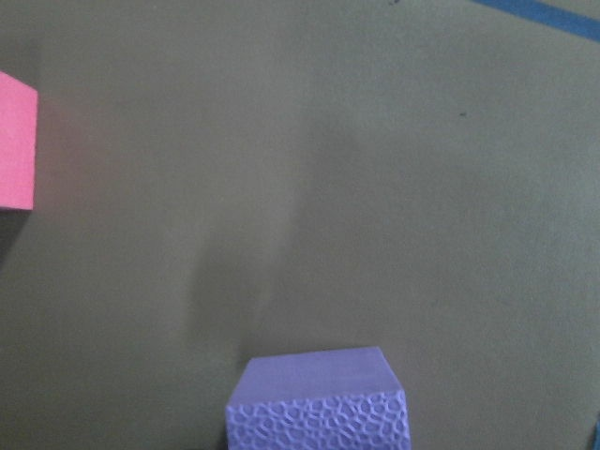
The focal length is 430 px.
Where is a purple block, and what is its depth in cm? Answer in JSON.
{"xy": [334, 398], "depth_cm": 14.4}
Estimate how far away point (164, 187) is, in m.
0.211
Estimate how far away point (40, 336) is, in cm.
21.0
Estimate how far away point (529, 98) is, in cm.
20.6
